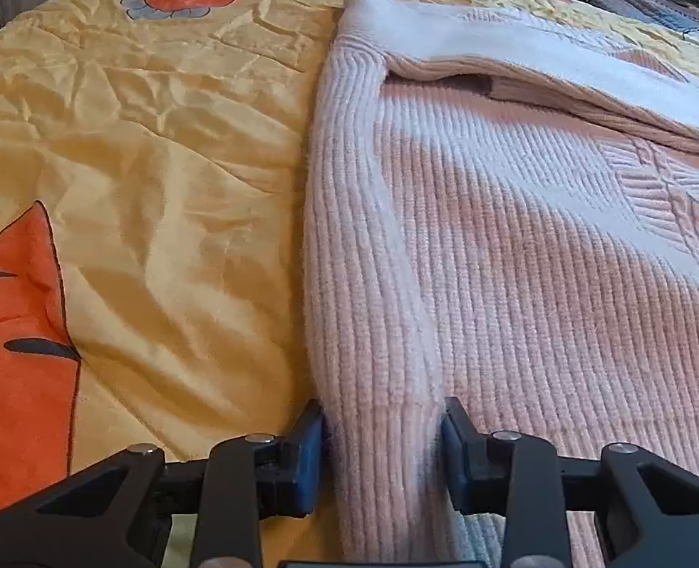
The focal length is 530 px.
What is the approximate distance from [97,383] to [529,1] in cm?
66.2

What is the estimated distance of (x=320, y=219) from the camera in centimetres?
19.4

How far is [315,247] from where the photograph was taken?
0.609 ft

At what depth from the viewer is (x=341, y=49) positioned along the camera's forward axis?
1.023 feet

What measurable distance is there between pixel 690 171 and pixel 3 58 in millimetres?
508

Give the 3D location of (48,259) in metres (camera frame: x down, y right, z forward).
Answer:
(-0.010, -0.120, 0.189)

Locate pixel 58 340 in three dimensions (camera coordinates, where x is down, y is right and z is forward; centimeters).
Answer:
(1.9, -10.1, 16.5)

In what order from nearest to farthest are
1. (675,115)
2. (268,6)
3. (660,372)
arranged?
(660,372), (675,115), (268,6)

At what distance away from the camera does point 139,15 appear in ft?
1.29

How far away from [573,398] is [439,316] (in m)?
0.05

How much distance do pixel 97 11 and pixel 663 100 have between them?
0.49 meters

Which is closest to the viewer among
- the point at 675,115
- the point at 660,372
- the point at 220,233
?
the point at 660,372

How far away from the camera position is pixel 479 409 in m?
0.16

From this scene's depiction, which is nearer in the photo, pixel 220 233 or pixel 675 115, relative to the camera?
pixel 220 233

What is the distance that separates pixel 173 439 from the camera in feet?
0.48

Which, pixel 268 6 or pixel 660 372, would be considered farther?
pixel 268 6

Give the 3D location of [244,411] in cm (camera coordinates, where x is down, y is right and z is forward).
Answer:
(3.8, -3.2, 15.7)

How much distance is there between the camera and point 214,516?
7.4 cm

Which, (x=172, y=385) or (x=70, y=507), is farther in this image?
(x=172, y=385)

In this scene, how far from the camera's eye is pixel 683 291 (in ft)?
0.62

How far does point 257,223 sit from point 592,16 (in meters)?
0.65

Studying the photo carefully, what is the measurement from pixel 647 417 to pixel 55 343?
20.4 centimetres

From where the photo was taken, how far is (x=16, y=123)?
0.26 m
